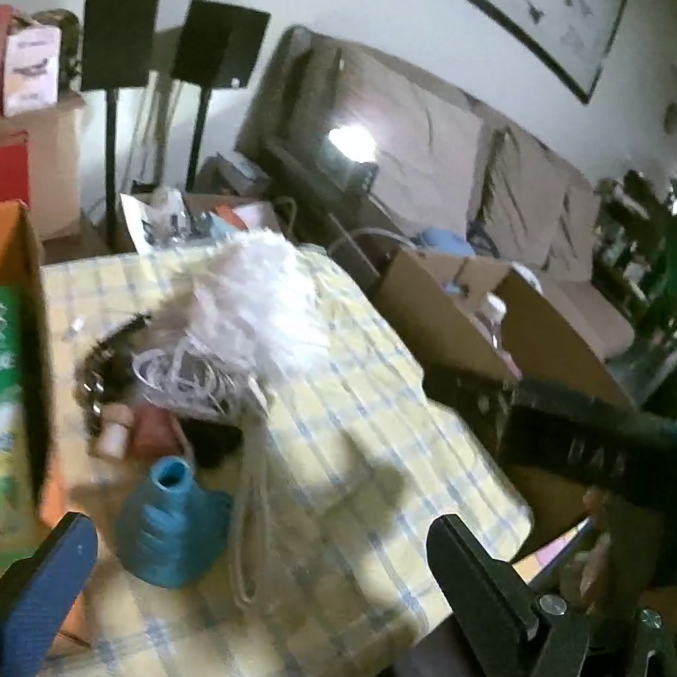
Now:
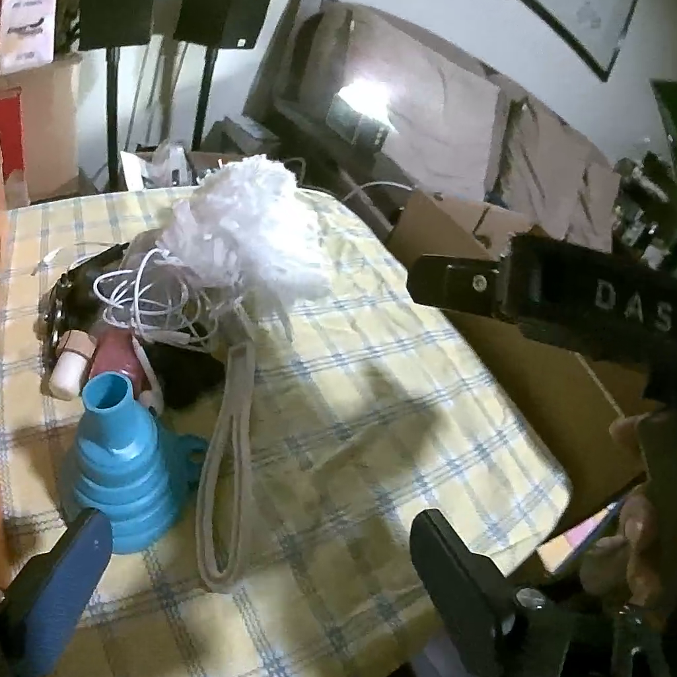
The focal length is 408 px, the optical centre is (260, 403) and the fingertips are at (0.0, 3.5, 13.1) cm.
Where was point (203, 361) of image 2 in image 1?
[226, 430]
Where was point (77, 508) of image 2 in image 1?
[140, 556]
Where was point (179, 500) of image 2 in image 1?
[215, 545]
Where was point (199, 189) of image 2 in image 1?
[211, 262]
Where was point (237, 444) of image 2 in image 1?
[257, 498]
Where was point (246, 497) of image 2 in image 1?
[265, 540]
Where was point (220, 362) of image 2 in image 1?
[239, 429]
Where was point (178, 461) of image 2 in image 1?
[213, 514]
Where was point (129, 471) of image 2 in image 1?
[183, 527]
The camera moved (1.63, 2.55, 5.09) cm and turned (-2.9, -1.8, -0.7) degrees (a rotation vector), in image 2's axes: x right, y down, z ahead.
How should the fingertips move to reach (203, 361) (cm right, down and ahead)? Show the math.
Match in image 1: (226, 430)
Lens distortion: small
With the camera's turn undone = (226, 430) rotated by (2.9, 1.8, 0.7) degrees = (239, 409)
Shift in y = 409 − 361 = 48 px
Pixels from centre = 409 − 403 = 6 px
Depth = (focal length × move down − pixels from centre × move ahead) ÷ shift = (408 × 2.55 − 6 × 5.09) ÷ 48 = (1040.4 − 30.54) ÷ 48 = 1009.86 ÷ 48 = 21.0 cm
Right of the camera = (x − centre x) × depth ÷ focal length = (203 − 260) × 21.0 ÷ 408 = -2.9 cm
Down from the camera = (y − centre y) × depth ÷ focal length = (361 − 403) × 21.0 ÷ 408 = -2.2 cm
From the fingertips = (right, down, depth) − fingertips = (-2.9, -2.2, 21.0) − (0.0, 3.5, 13.1) = (-2.9, -5.7, 7.9) cm
Between the fingers? no
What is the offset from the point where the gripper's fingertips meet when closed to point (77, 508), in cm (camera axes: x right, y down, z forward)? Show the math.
Match in image 1: (140, 556)
Lens distortion: too large to triangulate
Depth ≈ 15.0 cm
Right of the camera ≈ -7.4 cm
Down from the camera ≈ 4.3 cm
From the fingertips = (right, down, depth) − fingertips = (-7.4, 4.3, 15.0) − (0.0, 3.5, 13.1) = (-7.4, 0.8, 1.9) cm
Between the fingers? no
